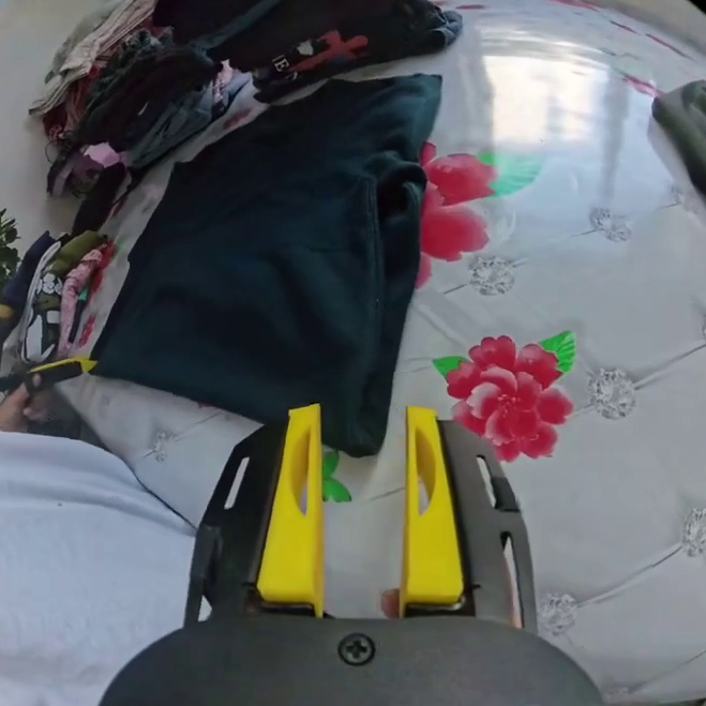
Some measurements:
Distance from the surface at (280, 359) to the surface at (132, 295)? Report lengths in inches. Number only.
15.5

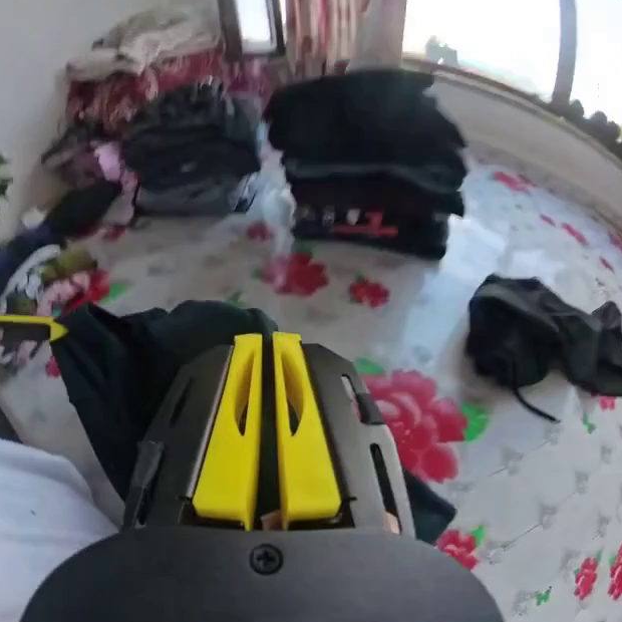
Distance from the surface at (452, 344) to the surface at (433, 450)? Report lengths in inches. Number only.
9.3

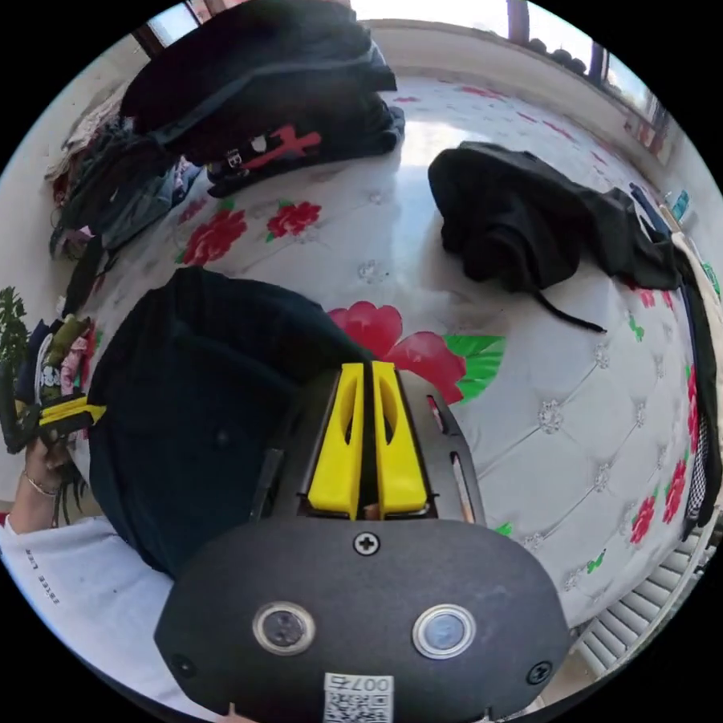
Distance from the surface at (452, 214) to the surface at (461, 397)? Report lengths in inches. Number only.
8.2

